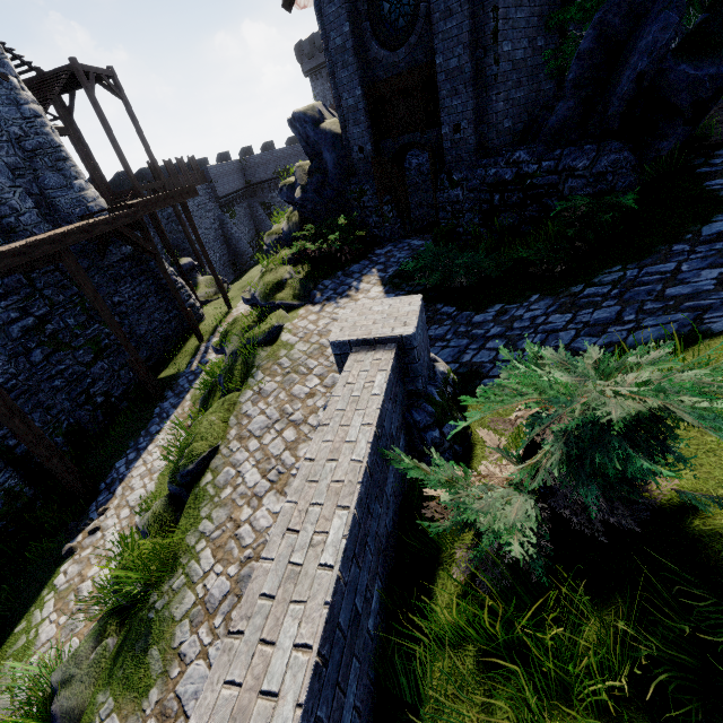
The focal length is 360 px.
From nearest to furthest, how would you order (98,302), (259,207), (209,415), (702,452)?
(702,452) < (209,415) < (98,302) < (259,207)

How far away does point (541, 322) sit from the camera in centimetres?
549

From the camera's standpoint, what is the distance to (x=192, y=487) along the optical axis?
693 cm

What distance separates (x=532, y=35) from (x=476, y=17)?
68.3 inches

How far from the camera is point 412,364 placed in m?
3.99

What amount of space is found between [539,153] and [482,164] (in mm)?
1438

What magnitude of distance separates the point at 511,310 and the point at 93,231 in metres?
12.4

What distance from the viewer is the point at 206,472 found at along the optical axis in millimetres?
6984

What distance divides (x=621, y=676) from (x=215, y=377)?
30.4 ft

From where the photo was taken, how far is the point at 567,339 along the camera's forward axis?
15.6 feet

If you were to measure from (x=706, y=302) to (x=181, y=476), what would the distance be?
837cm

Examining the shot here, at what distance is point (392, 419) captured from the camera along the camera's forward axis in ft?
11.3

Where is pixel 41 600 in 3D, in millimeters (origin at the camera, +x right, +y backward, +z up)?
(-6319, -7133, -4714)

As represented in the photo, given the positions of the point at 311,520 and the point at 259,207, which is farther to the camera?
the point at 259,207

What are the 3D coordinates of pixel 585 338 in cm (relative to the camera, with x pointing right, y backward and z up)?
(282, -455, 29)

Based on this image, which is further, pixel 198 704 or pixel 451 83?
pixel 451 83

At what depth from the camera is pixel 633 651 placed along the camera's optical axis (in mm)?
1717

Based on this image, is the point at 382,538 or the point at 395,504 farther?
the point at 395,504

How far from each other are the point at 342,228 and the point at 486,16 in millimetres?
6316

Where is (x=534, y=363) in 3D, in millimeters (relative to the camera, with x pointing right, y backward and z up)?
(1204, -2510, -12)

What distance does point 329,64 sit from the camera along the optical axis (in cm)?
1157

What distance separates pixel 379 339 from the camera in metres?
3.90

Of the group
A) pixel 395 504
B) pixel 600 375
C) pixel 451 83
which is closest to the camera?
pixel 600 375
